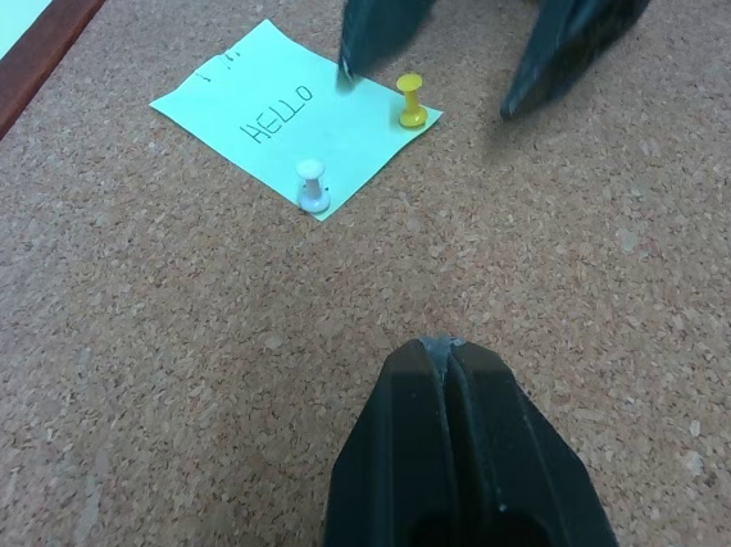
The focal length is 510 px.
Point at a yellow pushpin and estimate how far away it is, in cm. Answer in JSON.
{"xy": [413, 118], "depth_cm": 14.4}
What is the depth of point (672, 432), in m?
0.099
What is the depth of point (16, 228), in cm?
13.1
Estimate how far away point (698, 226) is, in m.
0.125
